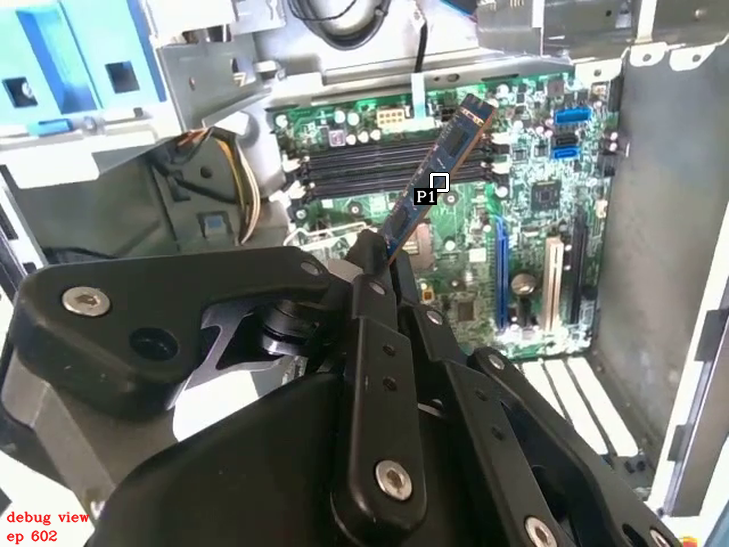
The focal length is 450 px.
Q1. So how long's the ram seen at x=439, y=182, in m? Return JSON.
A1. {"value_m": 0.052}

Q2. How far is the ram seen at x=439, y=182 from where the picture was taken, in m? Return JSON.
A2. {"value_m": 0.138}

